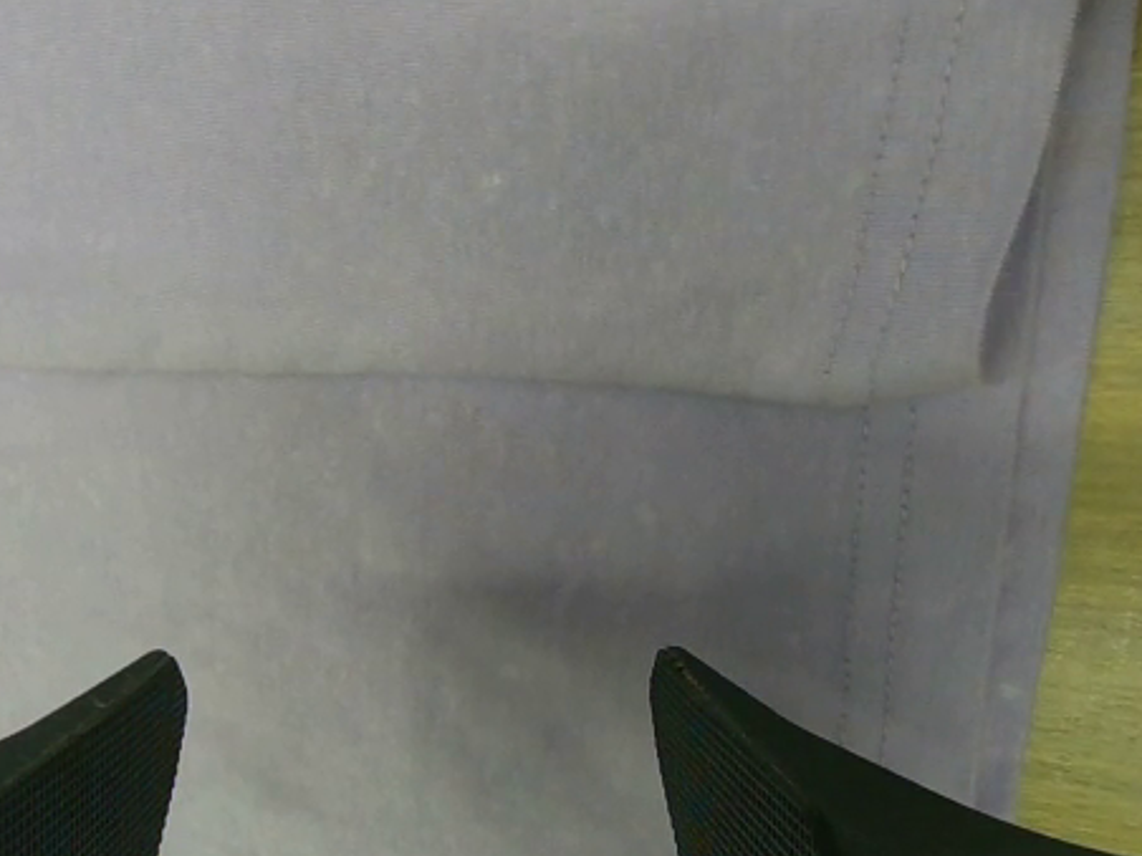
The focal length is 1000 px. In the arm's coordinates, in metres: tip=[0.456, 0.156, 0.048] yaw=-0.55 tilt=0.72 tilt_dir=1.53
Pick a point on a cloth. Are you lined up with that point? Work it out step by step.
Cloth: pixel (413, 587)
Spot straight below the gripper: (484, 611)
Gap right in the picture ≈ -0.015 m
Gap up in the picture ≈ 0.003 m
Picture right, in the arm's axes = (cos(yaw), sin(yaw)) = (cos(-0.55), sin(-0.55)) = (0.853, -0.523)
Picture up, in the arm's axes = (-sin(yaw), cos(yaw)) = (0.523, 0.853)
Move = gap right × picture right + gap up × picture up = -0.015 × (0.853, -0.523) + 0.003 × (0.523, 0.853) = (-0.011, 0.010) m
Goal = tip + move = (0.456, 0.156) + (-0.011, 0.010) = (0.445, 0.166) m
Distance to move = √((-0.011)² + 0.010²) = 0.015 m
Lined up (within 0.02 m)? 0.015 < 0.02, so yes
